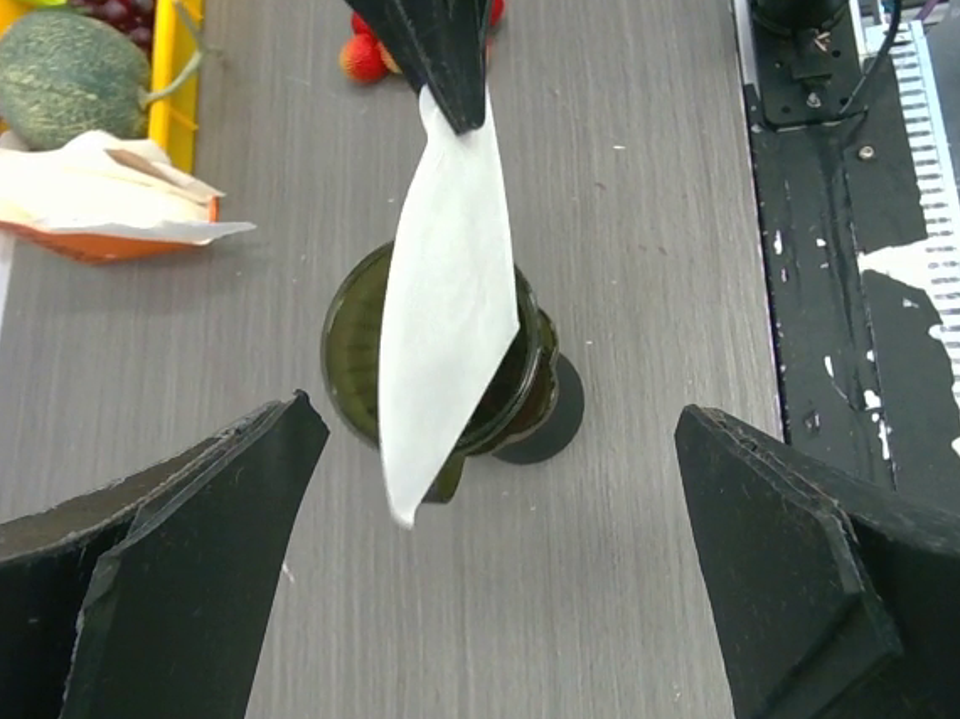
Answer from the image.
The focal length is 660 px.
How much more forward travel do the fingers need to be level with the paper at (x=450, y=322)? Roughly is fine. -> 6 cm forward.
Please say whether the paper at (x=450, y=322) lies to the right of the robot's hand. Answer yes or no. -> No
